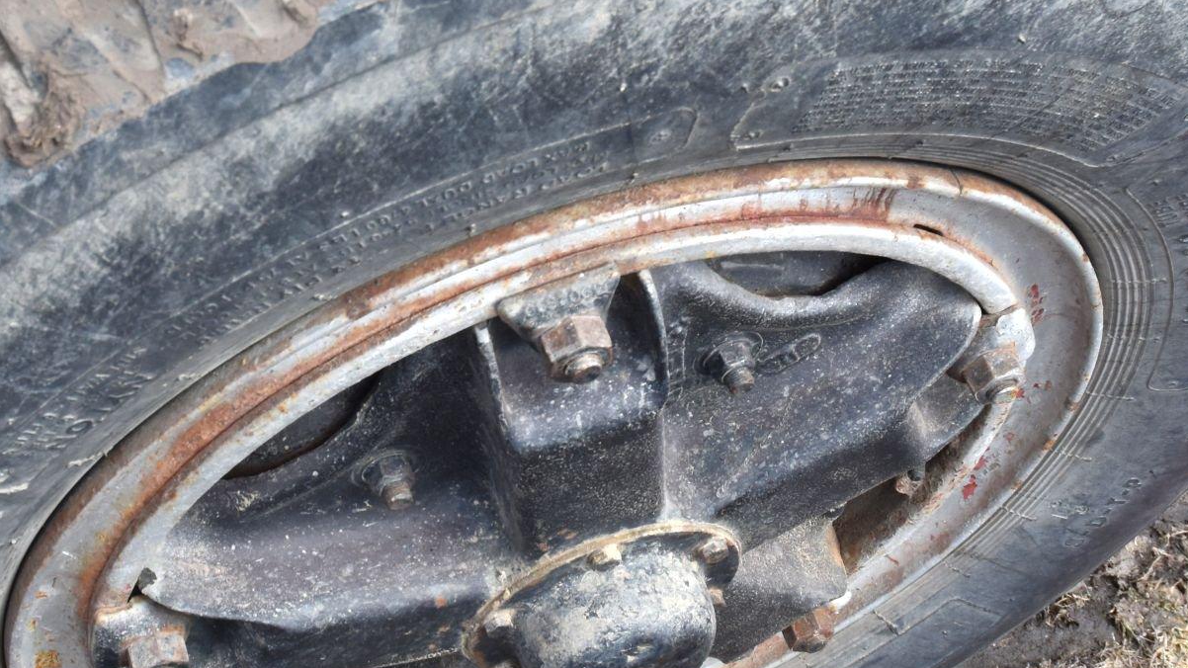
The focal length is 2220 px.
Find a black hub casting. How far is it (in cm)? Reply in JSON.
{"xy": [566, 503], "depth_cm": 108.3}
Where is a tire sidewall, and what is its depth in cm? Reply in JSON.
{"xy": [407, 166], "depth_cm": 88.6}
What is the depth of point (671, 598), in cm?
113.6
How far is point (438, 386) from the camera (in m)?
1.043
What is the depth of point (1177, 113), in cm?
98.6
